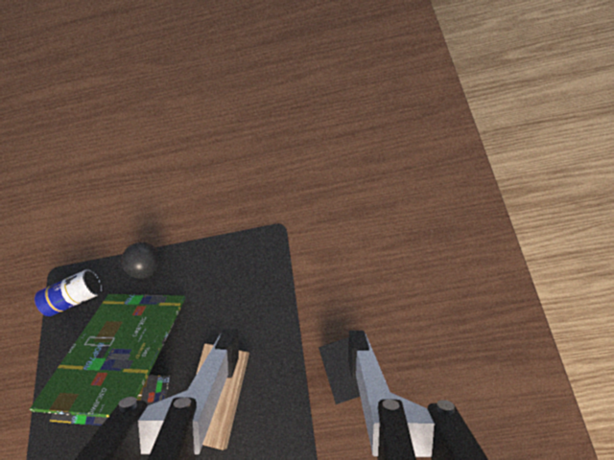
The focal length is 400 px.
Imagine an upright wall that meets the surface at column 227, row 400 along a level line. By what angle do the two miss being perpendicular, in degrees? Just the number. 0
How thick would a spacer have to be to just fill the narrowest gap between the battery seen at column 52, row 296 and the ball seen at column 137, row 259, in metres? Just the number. 0.044
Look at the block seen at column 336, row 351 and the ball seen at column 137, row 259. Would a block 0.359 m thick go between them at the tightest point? nope
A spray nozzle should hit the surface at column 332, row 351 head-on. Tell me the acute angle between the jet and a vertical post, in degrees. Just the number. 0
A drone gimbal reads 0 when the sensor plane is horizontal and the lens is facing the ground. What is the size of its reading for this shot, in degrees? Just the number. 23
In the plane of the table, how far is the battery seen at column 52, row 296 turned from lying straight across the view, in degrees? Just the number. 22
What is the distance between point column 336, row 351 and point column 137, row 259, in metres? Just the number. 0.241
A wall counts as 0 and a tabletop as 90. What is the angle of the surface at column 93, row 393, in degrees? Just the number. 60
